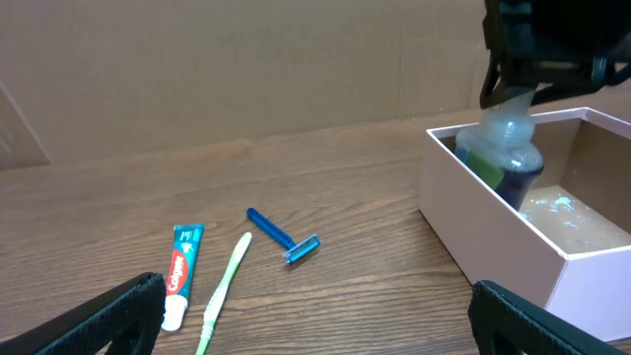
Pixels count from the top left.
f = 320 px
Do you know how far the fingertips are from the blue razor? approx 0.23 m
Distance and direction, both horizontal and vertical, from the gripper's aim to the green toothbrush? Move 0.09 m to the left and 0.16 m down.
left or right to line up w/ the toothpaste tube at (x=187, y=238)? Confirmed: left.
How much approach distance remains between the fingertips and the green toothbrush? It's 0.14 m.
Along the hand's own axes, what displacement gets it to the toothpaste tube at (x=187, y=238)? In the end effector's own frame, reaching the toothpaste tube at (x=187, y=238) takes a move of 0.14 m to the left, 0.15 m down and 0.22 m forward.
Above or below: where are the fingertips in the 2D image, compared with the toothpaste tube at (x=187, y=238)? In the 2D image, the fingertips are below the toothpaste tube at (x=187, y=238).
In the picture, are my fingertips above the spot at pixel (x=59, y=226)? No.
